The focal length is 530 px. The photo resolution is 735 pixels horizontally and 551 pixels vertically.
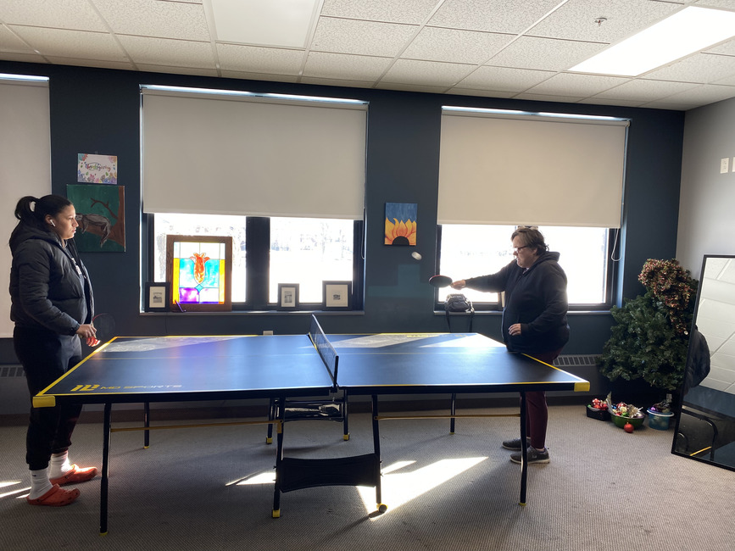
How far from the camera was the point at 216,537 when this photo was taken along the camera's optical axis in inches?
102

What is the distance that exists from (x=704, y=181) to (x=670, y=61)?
1621 millimetres

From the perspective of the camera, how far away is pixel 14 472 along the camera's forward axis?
323 cm

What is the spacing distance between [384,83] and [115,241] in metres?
2.51

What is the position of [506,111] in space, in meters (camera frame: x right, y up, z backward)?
(1.27, 1.50, -4.81)

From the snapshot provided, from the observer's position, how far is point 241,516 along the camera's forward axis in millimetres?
2807

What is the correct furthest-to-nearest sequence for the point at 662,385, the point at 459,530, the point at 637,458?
the point at 662,385
the point at 637,458
the point at 459,530

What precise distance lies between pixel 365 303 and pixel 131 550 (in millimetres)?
2610

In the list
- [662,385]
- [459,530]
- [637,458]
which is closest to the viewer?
[459,530]

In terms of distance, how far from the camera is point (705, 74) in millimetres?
3889

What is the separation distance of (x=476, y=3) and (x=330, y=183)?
6.62ft

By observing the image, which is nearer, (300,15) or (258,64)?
(300,15)

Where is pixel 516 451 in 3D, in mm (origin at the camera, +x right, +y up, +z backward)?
(1058, -1248, -3738)

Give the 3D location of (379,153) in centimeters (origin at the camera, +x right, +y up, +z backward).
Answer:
(10, 105, -455)

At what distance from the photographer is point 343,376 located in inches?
104

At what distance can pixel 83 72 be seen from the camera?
407 cm

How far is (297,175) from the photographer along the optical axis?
4.47m

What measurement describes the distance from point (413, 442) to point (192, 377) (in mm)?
1933

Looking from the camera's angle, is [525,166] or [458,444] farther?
[525,166]

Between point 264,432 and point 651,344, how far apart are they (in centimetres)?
330

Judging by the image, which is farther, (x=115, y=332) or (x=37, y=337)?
(x=115, y=332)

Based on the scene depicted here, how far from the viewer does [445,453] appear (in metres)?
3.70

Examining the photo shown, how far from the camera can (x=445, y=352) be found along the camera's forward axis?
10.9 feet
